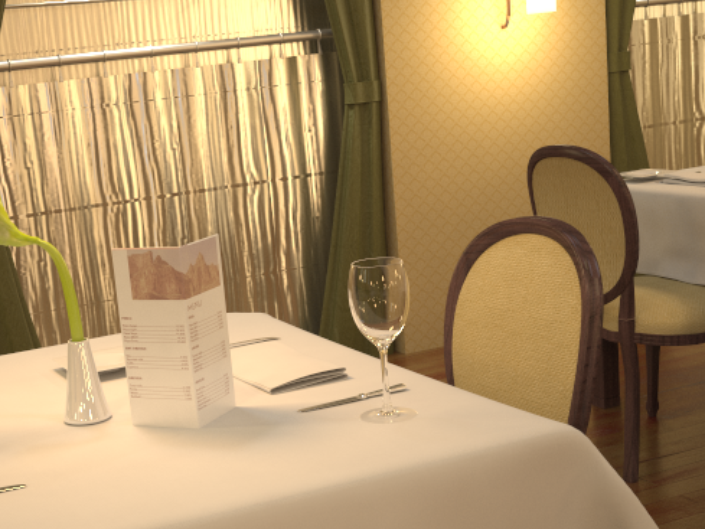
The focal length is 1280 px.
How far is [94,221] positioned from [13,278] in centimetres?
43

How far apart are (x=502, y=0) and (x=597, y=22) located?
0.49 meters

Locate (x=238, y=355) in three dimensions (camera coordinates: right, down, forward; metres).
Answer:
(-0.20, 0.16, 2.25)

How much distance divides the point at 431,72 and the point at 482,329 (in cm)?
298

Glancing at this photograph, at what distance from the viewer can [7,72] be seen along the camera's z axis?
4673 millimetres

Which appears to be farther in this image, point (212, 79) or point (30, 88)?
point (212, 79)

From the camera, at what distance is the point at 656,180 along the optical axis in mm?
4262

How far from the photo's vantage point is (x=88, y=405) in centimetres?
194

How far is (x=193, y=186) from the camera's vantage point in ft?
16.5

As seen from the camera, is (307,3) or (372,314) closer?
(372,314)

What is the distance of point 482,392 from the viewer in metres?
2.42

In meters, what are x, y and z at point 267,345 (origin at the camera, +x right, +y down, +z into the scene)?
(-0.15, 0.14, 2.29)

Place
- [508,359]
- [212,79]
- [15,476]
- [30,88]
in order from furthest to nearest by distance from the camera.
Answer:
[212,79] → [30,88] → [508,359] → [15,476]

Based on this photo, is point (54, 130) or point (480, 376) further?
point (54, 130)

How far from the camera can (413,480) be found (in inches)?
65.3

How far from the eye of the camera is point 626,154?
5.80 meters

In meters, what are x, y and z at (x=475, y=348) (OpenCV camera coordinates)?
(0.23, 0.16, 2.44)

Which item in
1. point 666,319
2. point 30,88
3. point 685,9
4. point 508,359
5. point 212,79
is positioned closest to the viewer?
point 508,359

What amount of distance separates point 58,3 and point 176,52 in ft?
1.61

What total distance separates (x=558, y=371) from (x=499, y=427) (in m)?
0.47

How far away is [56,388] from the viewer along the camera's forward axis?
218 centimetres

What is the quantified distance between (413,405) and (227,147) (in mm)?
3284

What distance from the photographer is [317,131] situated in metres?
5.26
